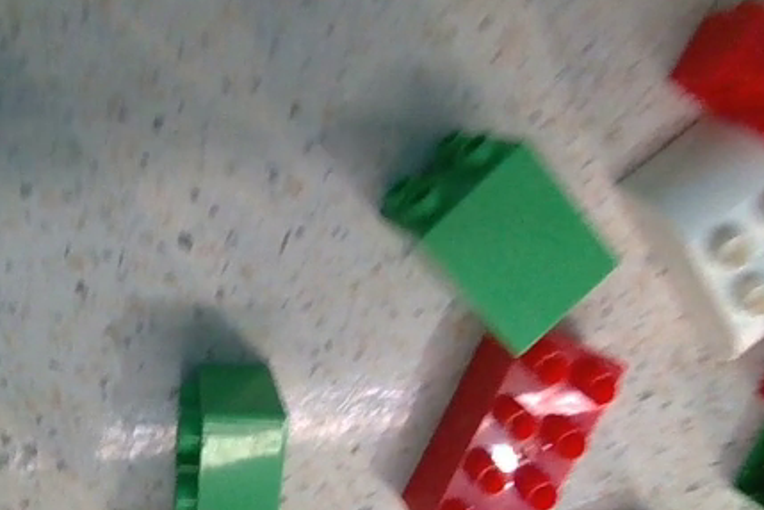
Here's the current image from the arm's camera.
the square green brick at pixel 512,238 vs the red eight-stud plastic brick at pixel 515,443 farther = red eight-stud plastic brick
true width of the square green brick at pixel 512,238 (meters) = 0.032
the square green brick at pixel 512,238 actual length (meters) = 0.050
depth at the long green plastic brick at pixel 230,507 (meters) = 0.158
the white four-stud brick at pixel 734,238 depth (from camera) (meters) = 0.172
